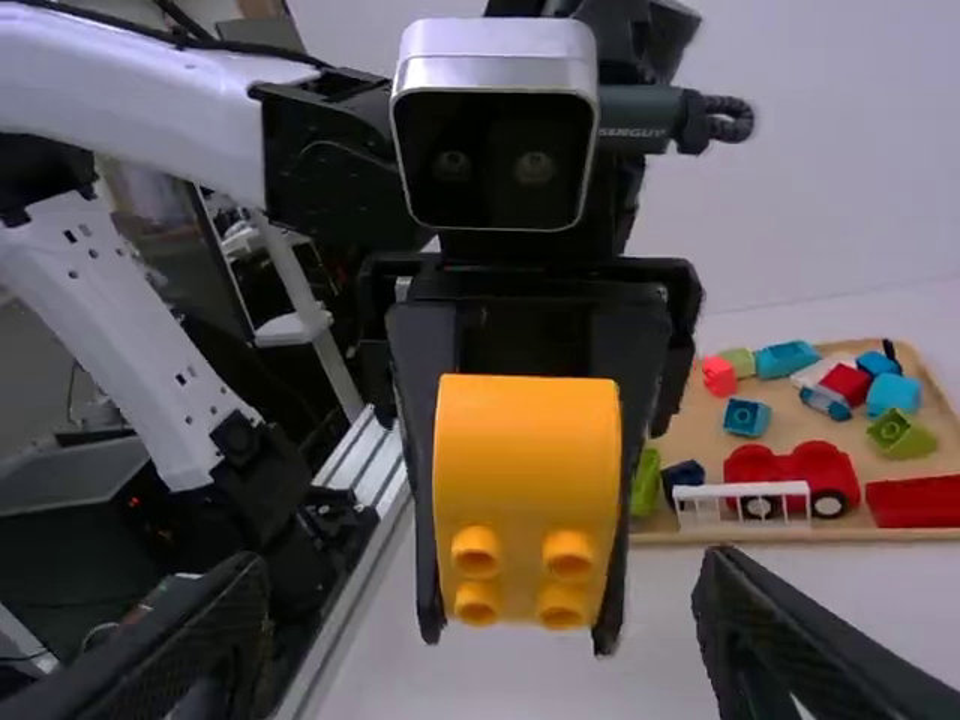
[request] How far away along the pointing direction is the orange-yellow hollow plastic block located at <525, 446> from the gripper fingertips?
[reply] 13 mm
